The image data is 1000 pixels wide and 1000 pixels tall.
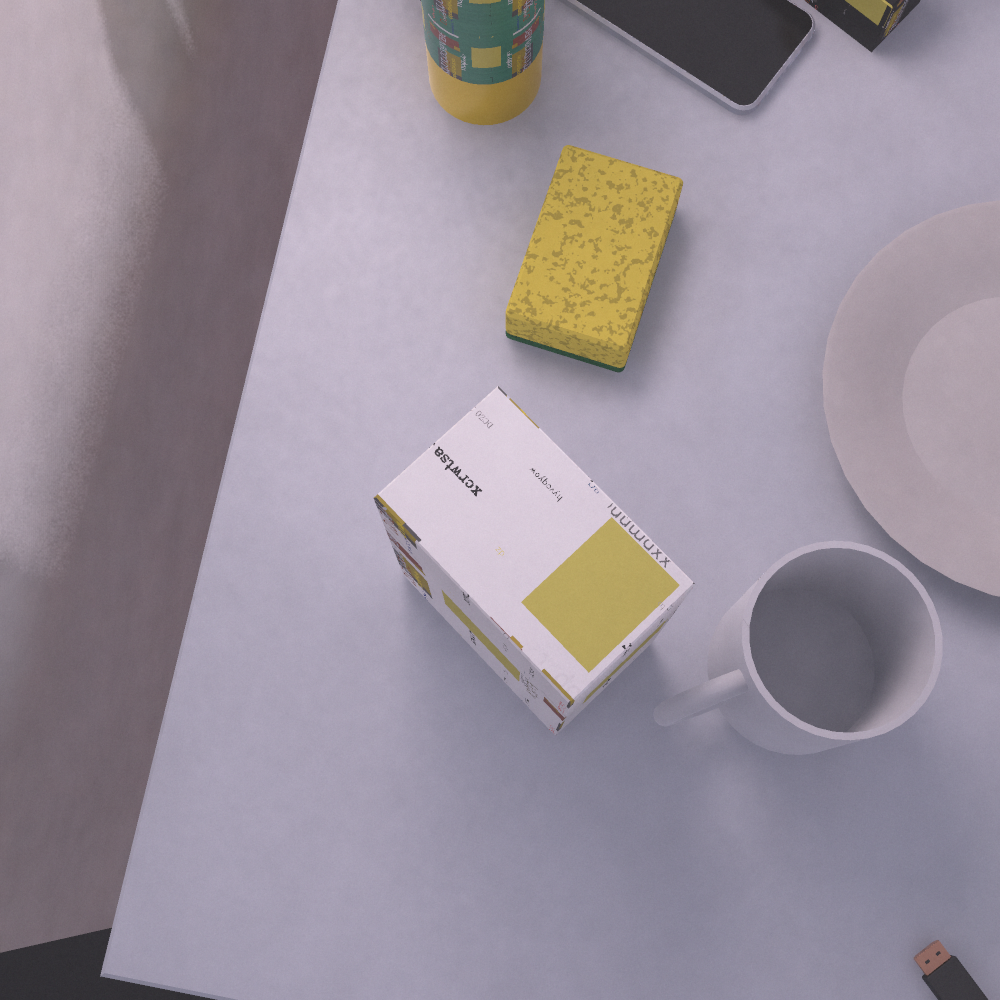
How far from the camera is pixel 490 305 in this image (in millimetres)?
695

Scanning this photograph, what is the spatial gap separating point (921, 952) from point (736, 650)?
0.174 meters

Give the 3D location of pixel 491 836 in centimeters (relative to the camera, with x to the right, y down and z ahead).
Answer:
(-0.4, 15.6, 63.1)

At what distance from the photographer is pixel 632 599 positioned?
0.501 metres

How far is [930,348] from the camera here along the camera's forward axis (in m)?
0.684

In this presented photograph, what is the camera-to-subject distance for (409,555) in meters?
0.564

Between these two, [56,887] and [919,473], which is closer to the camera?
[919,473]

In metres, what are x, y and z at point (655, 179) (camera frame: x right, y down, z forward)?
(0.077, -0.159, 0.675)

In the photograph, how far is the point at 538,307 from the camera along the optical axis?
0.659 meters

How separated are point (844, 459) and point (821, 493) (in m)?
0.026

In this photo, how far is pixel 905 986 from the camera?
24.20 inches

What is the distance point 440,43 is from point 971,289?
0.292 m

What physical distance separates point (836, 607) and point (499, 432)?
8.84 inches

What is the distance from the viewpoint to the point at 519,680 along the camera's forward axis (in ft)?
1.906

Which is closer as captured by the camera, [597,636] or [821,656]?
[597,636]

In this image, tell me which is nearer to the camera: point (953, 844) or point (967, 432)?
point (953, 844)

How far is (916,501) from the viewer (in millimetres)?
657

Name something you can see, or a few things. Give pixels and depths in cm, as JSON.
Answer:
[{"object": "box", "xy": [529, 559], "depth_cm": 50.5}, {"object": "sponge", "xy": [592, 258], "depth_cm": 66.5}]
